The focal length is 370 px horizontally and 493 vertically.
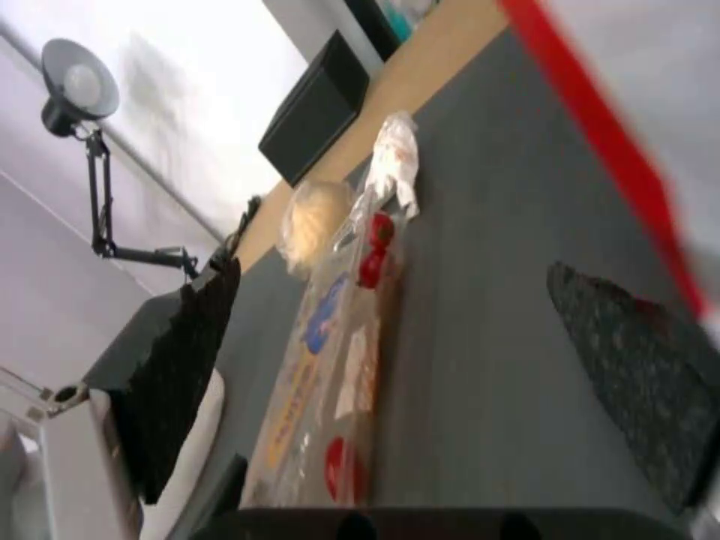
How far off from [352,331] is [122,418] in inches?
7.60

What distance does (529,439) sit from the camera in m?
0.172

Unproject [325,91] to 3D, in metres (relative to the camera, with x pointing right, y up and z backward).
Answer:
(-0.060, 0.231, -0.629)

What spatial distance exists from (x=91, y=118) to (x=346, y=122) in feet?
1.697

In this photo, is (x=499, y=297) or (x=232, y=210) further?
(x=232, y=210)

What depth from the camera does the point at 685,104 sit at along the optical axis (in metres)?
0.069

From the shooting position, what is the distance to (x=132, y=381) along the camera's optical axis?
0.071 metres

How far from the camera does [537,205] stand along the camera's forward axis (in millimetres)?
242

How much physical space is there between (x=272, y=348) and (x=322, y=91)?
14.23 inches

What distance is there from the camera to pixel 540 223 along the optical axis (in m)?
0.232

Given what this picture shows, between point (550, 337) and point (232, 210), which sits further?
point (232, 210)

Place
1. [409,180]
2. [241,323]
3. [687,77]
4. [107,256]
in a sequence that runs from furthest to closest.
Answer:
[107,256], [241,323], [409,180], [687,77]

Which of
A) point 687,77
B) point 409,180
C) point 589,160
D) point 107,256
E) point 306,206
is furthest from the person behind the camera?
point 107,256

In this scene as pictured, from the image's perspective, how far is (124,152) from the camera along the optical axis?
989 millimetres

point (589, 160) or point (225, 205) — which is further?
point (225, 205)

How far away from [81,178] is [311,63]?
32.27 inches

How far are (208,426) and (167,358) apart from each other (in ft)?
1.253

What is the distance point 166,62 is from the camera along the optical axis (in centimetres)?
82.8

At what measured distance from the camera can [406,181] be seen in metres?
0.336

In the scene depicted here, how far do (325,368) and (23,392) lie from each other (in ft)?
3.636

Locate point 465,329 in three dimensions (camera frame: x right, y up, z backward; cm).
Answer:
(6.8, -2.9, -23.6)

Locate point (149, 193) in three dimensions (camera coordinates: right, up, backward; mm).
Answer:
(-606, 163, -1045)

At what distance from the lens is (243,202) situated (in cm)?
102.9
